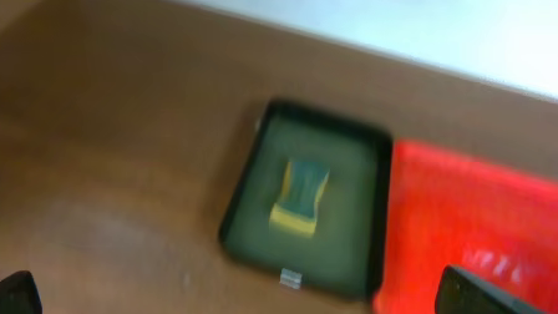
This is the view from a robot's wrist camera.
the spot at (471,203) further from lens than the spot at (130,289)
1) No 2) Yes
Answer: 2
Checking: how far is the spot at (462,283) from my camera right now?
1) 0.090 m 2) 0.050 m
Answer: 1
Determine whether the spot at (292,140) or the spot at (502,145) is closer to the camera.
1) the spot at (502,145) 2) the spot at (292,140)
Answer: 2
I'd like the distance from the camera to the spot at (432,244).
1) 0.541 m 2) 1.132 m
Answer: 1
